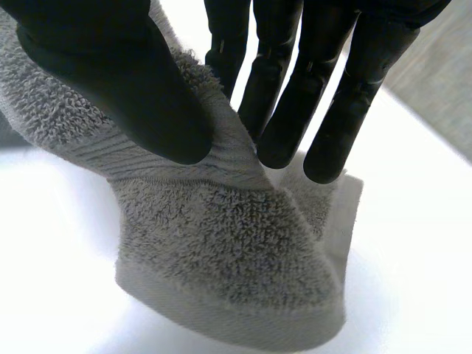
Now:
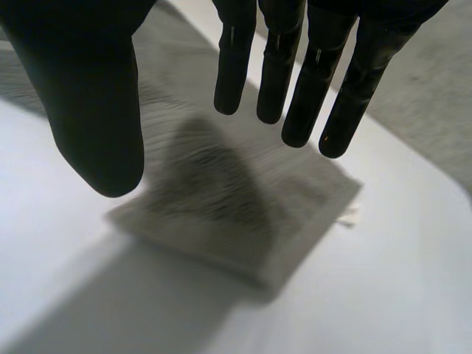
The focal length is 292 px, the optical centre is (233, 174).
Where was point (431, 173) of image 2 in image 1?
out of view
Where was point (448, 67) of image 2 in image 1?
out of view
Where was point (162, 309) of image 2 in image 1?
out of view
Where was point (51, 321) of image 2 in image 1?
out of view
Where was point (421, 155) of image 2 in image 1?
out of view
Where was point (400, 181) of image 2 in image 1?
out of view
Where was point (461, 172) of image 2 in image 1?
out of view
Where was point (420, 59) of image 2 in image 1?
out of view
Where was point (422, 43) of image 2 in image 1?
out of view
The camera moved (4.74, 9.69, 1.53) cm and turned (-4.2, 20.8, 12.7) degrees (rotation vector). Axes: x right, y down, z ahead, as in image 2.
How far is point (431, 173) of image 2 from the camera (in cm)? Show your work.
Match in image 1: out of view, so can't triangulate
Depth ≈ 57.7 cm
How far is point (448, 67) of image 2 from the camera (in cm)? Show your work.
Match in image 1: out of view, so can't triangulate
Depth ≈ 54.1 cm
